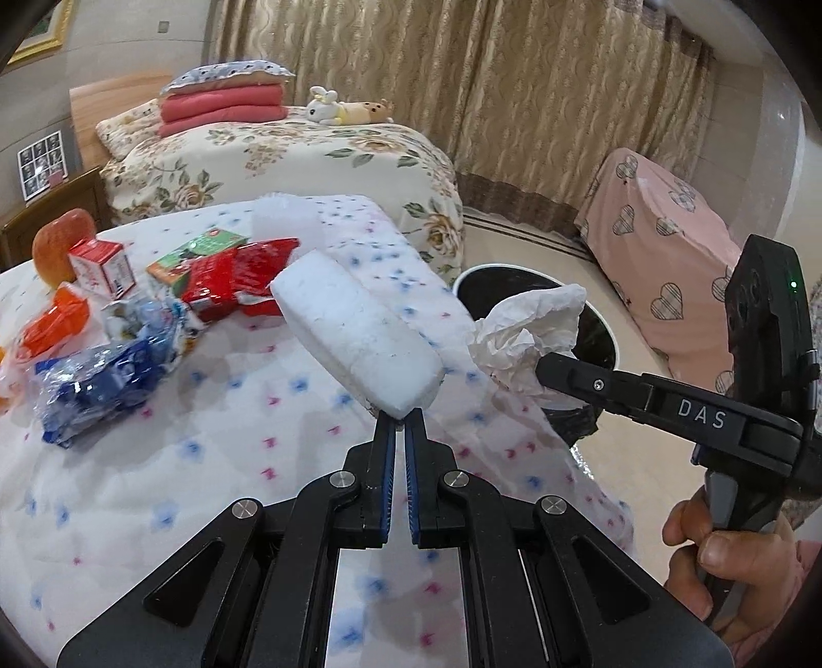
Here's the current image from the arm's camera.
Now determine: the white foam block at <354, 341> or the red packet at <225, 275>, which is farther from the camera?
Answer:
red packet
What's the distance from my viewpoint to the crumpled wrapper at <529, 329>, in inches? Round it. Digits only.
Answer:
6
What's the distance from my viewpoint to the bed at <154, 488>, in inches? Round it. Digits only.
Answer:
4
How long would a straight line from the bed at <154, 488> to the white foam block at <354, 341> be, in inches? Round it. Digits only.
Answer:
5
